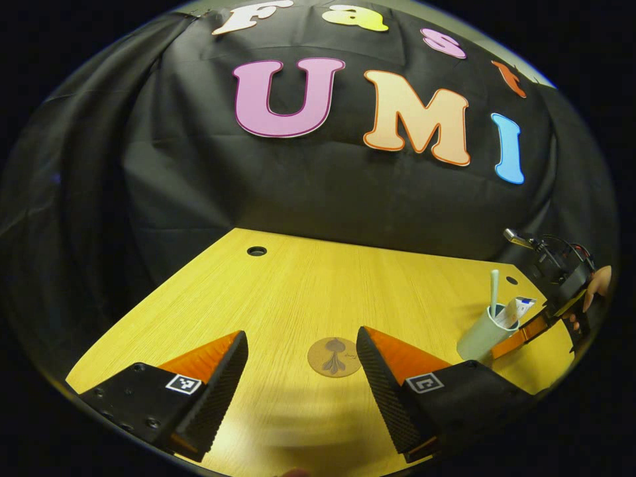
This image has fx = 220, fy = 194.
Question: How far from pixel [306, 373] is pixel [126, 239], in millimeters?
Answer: 797 mm

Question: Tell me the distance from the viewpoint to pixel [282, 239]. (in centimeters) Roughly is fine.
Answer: 64 cm

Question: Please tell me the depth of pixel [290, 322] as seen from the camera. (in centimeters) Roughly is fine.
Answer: 33 cm

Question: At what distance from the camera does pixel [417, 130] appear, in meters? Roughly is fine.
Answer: 0.47 m

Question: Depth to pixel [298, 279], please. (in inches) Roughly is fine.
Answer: 18 in

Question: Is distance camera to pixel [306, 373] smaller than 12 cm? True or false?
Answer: false

